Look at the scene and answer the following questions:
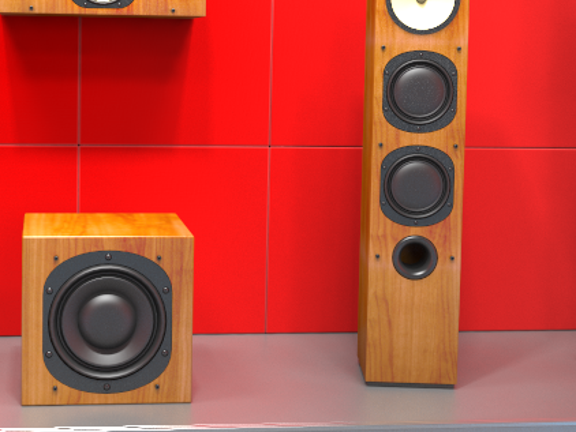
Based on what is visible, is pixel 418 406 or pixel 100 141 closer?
pixel 418 406

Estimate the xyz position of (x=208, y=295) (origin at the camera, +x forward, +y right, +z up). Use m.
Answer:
(3.20, -0.21, -0.21)

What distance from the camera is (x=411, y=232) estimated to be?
274 cm

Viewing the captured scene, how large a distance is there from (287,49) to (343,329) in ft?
2.50

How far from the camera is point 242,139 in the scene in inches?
125

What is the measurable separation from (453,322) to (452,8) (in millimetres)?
697

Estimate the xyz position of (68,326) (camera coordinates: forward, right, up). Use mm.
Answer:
(2528, -459, -232)

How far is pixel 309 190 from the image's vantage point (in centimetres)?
322

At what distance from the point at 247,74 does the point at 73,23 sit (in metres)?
0.47

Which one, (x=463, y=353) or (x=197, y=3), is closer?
(x=197, y=3)

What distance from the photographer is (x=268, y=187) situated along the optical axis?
10.5 feet

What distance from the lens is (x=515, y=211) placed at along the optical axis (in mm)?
3340

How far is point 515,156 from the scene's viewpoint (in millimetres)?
3318

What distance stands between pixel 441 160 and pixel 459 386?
0.52 meters

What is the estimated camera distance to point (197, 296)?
3197 millimetres

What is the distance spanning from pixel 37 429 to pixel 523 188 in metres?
1.56

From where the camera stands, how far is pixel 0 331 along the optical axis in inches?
122

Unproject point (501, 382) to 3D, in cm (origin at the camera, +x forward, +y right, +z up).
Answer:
(287, 49, -38)

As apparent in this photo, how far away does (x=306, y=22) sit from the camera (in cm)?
315

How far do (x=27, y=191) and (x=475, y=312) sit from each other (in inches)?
49.1

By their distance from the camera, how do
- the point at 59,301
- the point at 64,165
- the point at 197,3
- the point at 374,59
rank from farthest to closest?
the point at 64,165 → the point at 197,3 → the point at 374,59 → the point at 59,301

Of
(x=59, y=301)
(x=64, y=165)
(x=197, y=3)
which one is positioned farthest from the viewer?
(x=64, y=165)
